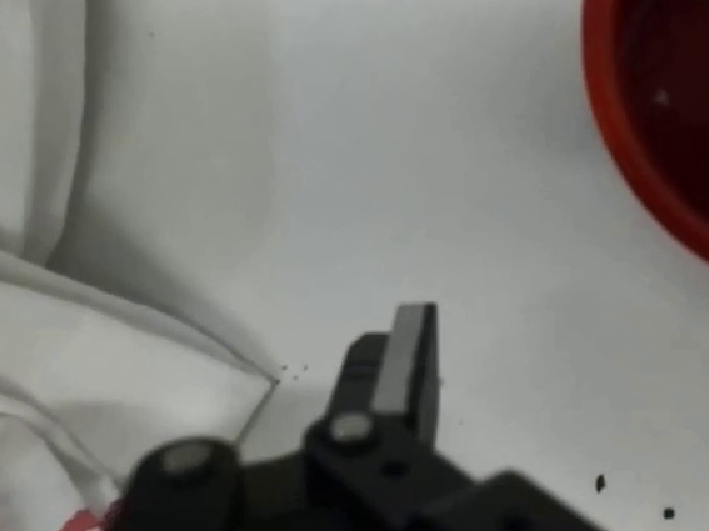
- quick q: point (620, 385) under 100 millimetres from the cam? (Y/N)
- N
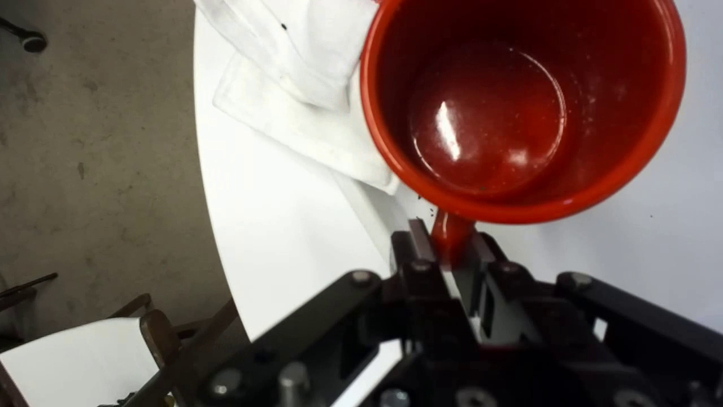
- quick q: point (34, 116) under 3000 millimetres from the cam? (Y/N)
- Y
